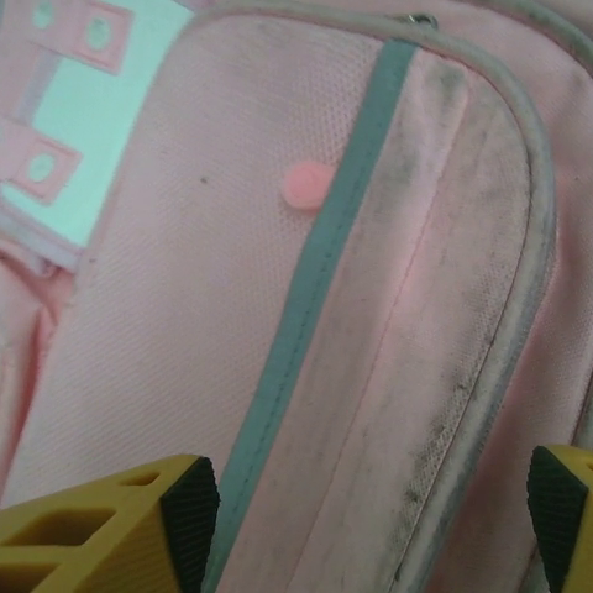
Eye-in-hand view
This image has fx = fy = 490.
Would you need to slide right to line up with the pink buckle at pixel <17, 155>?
No
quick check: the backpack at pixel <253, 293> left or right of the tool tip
The lateral correction needed for the backpack at pixel <253, 293> is to the left.
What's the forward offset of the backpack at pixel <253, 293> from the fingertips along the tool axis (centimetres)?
Along where the gripper points, the separation between its tips and the backpack at pixel <253, 293> is 6.0 cm.
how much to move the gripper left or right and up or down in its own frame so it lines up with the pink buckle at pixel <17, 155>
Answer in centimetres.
The sideways and vertical offset from the gripper's axis to the pink buckle at pixel <17, 155> is 14.9 cm left and 3.7 cm up.
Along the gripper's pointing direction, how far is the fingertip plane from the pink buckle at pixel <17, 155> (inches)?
The axial distance from the jaws to the pink buckle at pixel <17, 155> is 5.3 in.
